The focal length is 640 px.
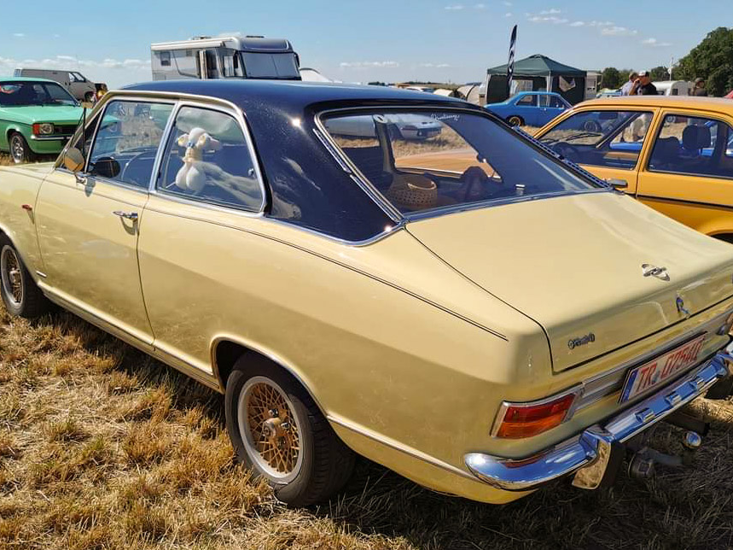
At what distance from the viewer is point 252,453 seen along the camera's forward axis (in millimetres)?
2663

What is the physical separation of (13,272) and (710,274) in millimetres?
4070

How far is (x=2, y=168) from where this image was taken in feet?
13.3

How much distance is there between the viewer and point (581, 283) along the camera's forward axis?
77.4 inches

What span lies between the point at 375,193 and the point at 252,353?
0.79 meters

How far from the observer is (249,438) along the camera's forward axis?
2.66m

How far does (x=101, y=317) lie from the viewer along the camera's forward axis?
10.6 ft

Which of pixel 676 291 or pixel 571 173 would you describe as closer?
pixel 676 291

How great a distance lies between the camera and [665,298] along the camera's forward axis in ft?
6.77

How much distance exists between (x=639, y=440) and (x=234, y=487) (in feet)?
5.05

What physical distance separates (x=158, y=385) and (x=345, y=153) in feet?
6.03

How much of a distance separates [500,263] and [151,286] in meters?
1.56

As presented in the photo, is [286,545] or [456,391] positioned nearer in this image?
[456,391]

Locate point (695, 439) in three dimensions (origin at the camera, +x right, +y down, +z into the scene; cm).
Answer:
(118, 59, 230)

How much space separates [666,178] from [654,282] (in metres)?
3.01

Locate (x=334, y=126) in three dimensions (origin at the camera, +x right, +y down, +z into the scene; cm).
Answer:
(-12, -57, 247)

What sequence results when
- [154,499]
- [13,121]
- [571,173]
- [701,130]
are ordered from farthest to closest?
1. [13,121]
2. [701,130]
3. [571,173]
4. [154,499]

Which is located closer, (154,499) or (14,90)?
(154,499)

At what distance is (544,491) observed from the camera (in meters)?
2.65

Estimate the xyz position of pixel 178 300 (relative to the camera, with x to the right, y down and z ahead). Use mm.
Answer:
(-776, 104, 2644)

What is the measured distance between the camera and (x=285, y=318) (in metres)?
2.18

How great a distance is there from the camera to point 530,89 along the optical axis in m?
25.4

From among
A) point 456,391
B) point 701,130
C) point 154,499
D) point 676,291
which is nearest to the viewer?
point 456,391
